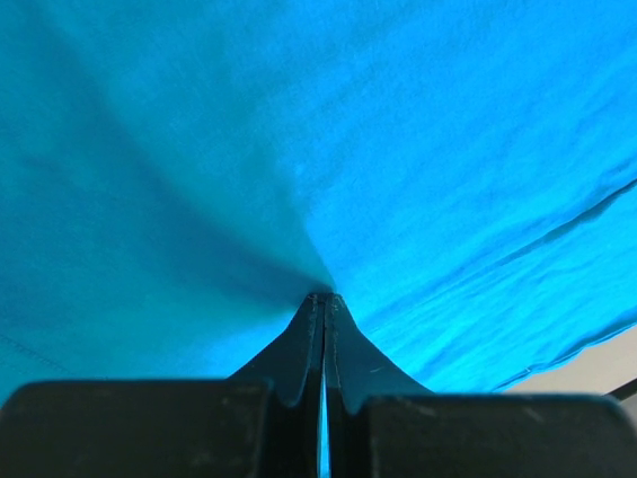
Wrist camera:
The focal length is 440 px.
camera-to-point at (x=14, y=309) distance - 111 mm
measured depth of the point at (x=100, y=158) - 94 mm
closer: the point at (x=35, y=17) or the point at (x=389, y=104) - the point at (x=35, y=17)
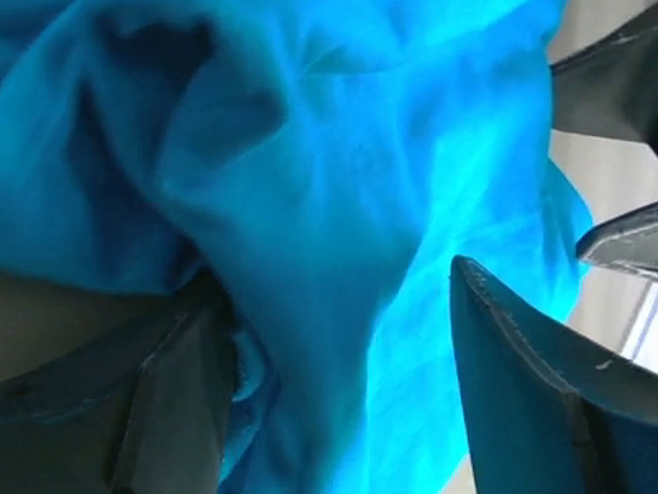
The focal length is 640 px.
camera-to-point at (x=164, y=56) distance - 95 mm
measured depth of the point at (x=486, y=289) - 122 mm
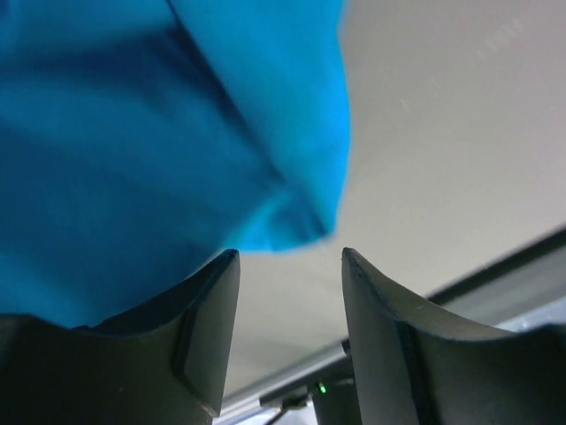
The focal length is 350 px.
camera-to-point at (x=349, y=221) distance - 179 mm
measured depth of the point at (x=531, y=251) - 258 mm
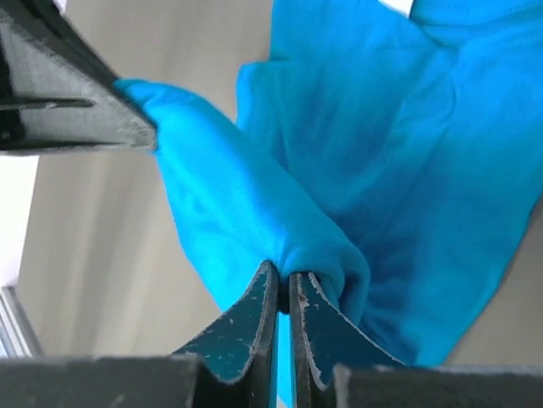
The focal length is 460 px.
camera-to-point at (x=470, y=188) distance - 211 mm
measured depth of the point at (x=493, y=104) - 202 mm
